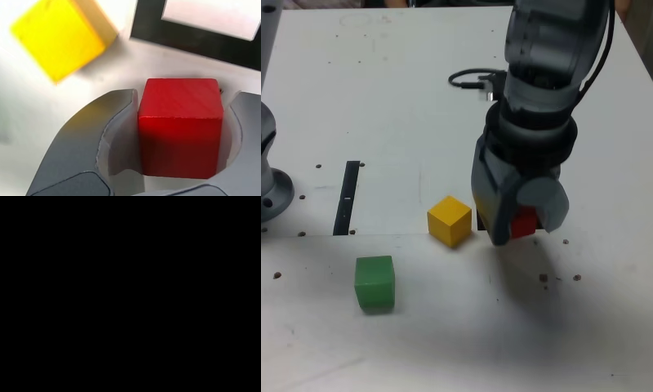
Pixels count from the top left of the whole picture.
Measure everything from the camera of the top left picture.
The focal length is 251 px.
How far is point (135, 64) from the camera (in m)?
0.181
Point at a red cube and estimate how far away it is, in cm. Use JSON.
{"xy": [180, 125], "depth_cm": 11.5}
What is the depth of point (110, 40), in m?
0.151
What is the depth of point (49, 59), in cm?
14.3
